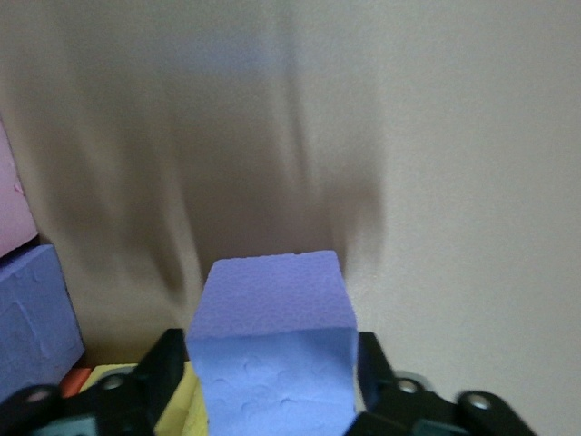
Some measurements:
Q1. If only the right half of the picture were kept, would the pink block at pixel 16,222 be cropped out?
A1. yes

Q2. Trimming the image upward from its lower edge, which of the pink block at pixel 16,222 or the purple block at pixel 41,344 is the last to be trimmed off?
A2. the pink block

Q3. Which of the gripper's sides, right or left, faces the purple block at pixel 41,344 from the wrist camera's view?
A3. left

